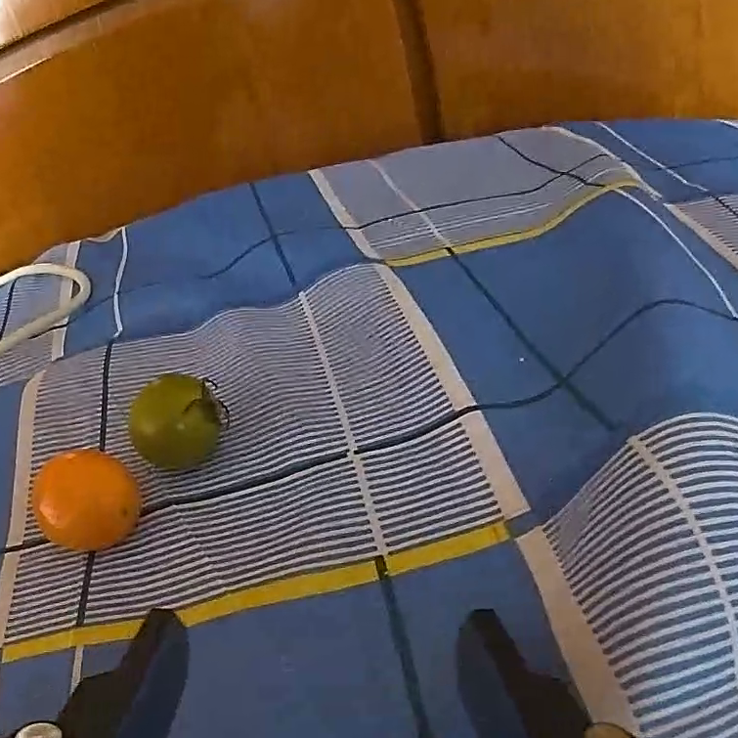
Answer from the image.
Say someone nudges the yellow fruit at (86, 499) straight toward the middle of the picture. Would it slide right or left?
A. right
B. left
A.
Which way should the camera pan to bring the yellow fruit at (86, 499) to the middle of the frame: right or left?
A. right
B. left
B.
